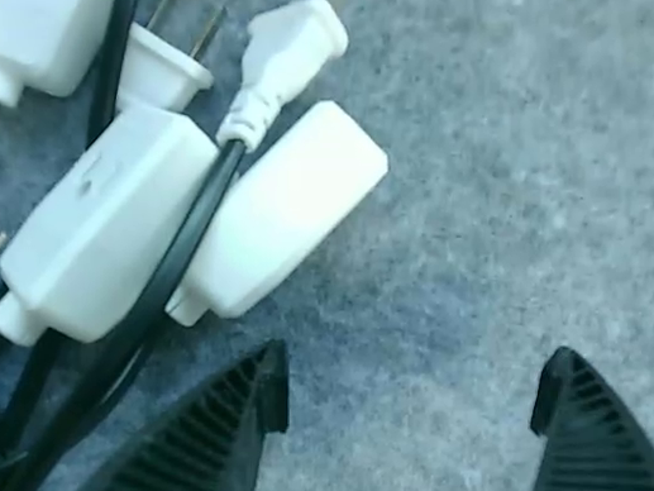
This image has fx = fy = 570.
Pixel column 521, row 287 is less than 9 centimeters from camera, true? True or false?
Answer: False.
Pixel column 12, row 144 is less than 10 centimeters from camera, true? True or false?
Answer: False.
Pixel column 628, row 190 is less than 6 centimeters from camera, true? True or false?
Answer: False.
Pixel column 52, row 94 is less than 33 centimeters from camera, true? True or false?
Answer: True.
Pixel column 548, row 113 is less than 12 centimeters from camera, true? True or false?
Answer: False.
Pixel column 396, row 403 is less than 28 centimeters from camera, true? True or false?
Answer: True.
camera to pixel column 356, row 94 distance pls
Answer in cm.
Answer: 14.7 centimeters.
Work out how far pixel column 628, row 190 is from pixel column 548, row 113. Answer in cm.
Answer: 2.8 centimeters.
